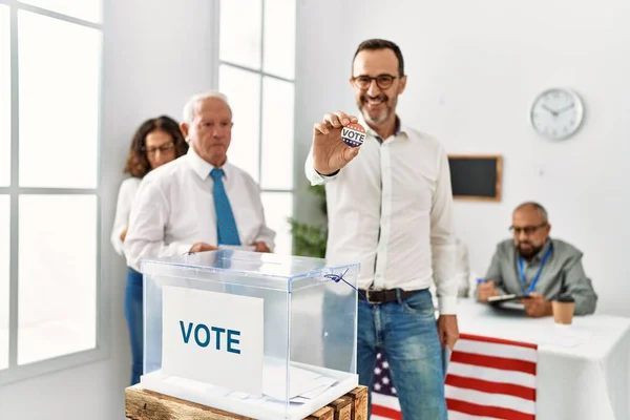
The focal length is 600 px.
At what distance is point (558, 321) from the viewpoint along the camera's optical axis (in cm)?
261

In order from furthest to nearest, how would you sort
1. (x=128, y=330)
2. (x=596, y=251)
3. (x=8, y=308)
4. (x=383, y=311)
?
(x=596, y=251) → (x=128, y=330) → (x=8, y=308) → (x=383, y=311)

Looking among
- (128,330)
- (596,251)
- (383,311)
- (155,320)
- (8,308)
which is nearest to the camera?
(155,320)

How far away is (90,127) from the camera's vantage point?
2746mm

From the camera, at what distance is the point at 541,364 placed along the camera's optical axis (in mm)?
2201

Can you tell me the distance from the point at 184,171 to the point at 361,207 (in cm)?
58

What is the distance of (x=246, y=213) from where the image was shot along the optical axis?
6.56ft

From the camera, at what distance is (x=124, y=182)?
109 inches

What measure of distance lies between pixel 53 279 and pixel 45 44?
3.28 ft

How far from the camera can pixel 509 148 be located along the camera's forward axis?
4285mm

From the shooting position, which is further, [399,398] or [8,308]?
[8,308]

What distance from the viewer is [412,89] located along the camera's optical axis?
4.62 m

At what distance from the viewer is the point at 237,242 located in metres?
1.92

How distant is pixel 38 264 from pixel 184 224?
1.02m

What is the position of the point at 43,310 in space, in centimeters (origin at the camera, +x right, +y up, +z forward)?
(-116, -43, 257)

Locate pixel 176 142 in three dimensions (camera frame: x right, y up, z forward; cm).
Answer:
(-64, 32, 281)

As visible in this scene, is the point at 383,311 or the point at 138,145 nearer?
the point at 383,311

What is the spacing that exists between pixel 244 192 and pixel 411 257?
0.61 m

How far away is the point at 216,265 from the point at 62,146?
6.01 ft

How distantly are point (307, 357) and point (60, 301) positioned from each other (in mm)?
1896

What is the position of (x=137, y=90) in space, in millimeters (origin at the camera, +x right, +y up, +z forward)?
(-867, 581, 2939)

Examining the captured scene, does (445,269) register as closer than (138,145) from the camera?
Yes

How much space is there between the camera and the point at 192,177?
190 centimetres
